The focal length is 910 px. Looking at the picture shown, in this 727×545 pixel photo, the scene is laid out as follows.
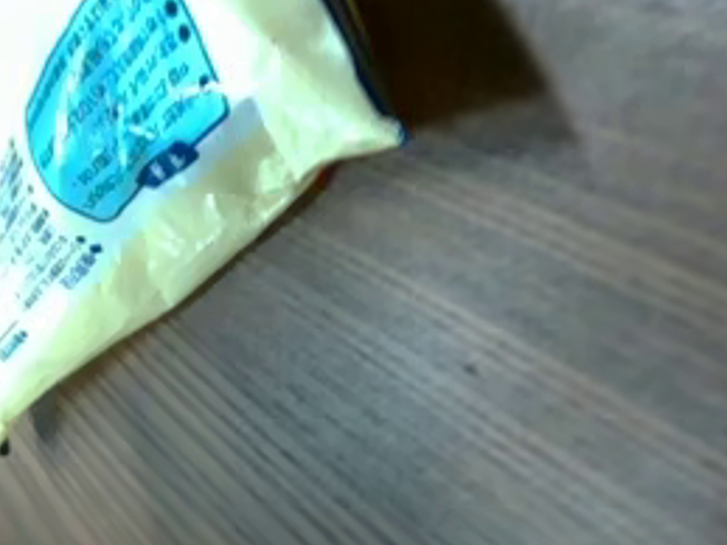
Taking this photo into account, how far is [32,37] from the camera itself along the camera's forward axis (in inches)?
7.14

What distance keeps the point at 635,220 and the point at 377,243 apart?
0.159 ft

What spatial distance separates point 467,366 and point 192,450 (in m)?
0.095

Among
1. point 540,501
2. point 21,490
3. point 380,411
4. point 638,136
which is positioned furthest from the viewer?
point 21,490

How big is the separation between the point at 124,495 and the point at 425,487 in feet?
0.402

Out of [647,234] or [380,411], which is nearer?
[647,234]

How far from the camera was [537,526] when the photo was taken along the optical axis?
145 mm

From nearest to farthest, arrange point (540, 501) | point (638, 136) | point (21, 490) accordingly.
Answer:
point (638, 136) < point (540, 501) < point (21, 490)

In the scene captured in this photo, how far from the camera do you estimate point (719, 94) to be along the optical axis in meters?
0.114

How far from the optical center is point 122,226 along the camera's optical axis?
0.176 metres

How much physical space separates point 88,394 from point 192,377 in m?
0.061

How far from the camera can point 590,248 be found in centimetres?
13.0

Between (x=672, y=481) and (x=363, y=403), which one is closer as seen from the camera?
(x=672, y=481)

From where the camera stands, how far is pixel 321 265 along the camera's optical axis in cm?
17.2

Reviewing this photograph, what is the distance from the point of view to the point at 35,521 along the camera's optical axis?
1.025 feet

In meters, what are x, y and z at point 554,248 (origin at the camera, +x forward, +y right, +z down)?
(0.134, 0.026, -0.003)

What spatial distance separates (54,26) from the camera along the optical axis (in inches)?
6.86

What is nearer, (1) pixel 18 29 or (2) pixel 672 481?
(2) pixel 672 481

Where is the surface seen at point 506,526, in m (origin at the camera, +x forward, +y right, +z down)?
(0.150, 0.022, 0.041)

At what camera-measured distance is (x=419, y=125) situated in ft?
0.488

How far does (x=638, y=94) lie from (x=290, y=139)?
49mm

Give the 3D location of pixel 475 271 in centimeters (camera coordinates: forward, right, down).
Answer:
(14.5, 1.7, 0.0)
